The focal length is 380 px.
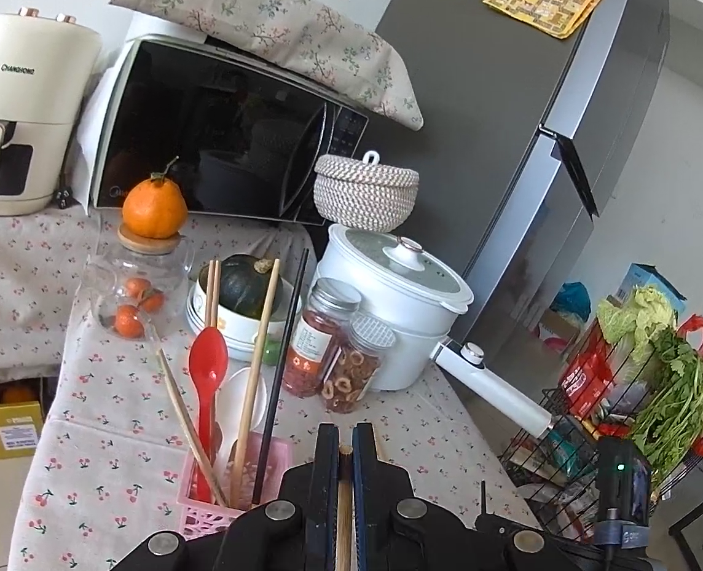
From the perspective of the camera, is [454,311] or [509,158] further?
[509,158]

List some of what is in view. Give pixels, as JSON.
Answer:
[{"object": "wooden chopstick", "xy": [341, 563]}]

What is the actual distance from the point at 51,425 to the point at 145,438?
10.4 cm

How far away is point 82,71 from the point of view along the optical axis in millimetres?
384

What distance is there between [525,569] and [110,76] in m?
0.617

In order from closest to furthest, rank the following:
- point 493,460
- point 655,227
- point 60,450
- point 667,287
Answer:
point 60,450
point 493,460
point 667,287
point 655,227

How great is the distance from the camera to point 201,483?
0.229 m

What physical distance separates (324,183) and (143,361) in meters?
0.369

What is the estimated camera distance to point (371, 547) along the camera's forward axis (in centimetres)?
5.9

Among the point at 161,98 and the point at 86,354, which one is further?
the point at 161,98

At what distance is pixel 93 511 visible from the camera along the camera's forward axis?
0.706 feet

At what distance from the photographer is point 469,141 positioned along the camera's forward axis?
2.457ft

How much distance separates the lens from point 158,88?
40.9cm

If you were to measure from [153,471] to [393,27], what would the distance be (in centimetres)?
110.2

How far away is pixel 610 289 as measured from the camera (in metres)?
2.410

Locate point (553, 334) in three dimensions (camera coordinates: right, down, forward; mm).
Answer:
(1498, 322, 2497)

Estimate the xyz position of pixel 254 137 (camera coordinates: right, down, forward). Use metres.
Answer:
(-0.154, -0.244, 0.567)

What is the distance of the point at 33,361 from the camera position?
436 mm
